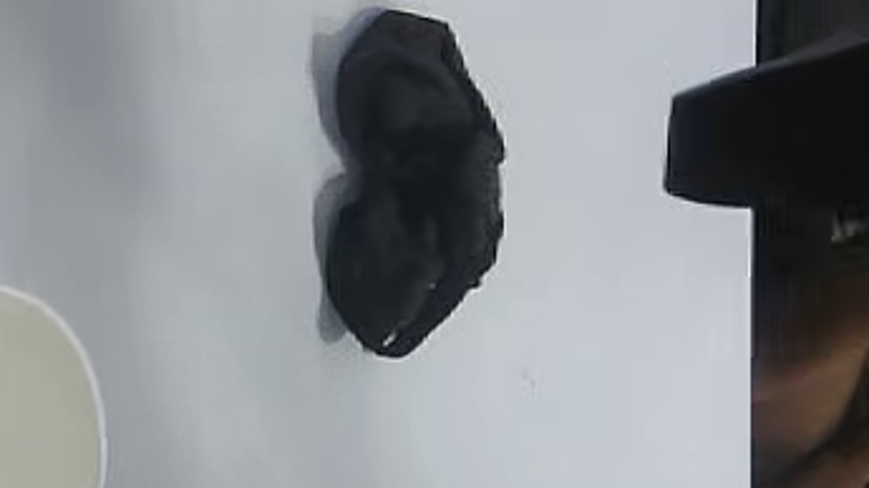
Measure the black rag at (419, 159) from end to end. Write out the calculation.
True span ≈ 11.6 cm
Edge pixels: (407, 352), (428, 18)
Apparent span = √((428 - 407)² + (352 - 18)²) = 335 px
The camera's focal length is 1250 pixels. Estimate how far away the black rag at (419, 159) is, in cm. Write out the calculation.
Distance from the camera = focal length · true span / apparent span = 1250 · 11.6 / 335 = 43.3 cm
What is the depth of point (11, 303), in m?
0.231
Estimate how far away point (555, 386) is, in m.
0.575
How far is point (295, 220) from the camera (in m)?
0.415
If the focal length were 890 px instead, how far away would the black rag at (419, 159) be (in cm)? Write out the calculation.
Distance from the camera = focal length · true span / apparent span = 890 · 11.6 / 335 = 30.8 cm
